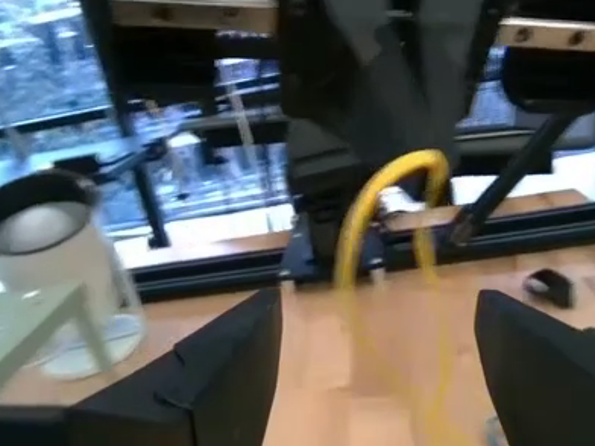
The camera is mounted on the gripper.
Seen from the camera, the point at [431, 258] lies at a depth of 56.2 centimeters.
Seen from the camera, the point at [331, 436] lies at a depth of 36.1 centimeters.
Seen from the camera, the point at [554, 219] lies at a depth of 56.7 centimeters.
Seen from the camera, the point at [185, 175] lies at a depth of 270.3 centimeters.
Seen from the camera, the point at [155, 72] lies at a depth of 17.6 centimeters.
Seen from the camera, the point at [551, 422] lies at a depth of 7.3 centimeters.
